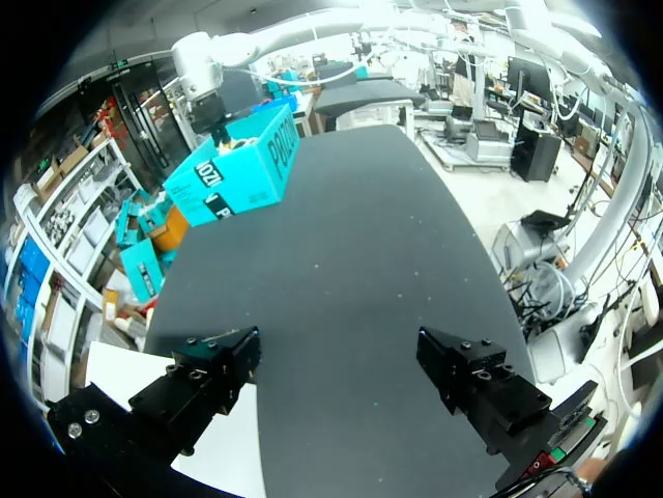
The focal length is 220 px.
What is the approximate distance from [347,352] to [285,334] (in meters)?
0.091

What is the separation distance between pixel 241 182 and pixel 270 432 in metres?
0.461

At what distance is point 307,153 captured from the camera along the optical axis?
25.15 inches

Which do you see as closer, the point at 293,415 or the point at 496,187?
the point at 293,415

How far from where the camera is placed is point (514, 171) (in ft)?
4.949

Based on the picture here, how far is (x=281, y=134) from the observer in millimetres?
512

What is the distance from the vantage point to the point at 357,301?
30.0 cm

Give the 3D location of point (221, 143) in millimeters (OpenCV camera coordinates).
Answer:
(-323, -308, 489)

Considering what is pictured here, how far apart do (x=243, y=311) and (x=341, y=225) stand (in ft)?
0.747

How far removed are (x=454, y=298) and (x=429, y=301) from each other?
3.7cm

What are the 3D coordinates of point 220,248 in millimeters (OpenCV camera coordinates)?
(-257, -14, 432)

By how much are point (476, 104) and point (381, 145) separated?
177.6 centimetres

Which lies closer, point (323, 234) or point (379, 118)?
point (323, 234)

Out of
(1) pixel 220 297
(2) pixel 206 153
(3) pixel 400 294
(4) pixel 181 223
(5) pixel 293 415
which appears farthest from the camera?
(4) pixel 181 223

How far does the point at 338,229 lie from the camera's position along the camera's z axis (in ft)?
1.295

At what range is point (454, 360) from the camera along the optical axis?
0.225ft

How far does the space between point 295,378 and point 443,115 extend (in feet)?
10.857

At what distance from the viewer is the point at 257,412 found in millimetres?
218

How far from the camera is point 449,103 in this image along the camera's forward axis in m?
2.167

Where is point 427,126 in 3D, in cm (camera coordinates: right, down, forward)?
(112.3, -161.1, 223.5)

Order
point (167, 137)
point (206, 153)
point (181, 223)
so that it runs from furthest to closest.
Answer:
point (167, 137), point (181, 223), point (206, 153)

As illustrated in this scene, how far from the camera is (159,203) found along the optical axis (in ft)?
3.622

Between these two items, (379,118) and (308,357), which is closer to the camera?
(308,357)
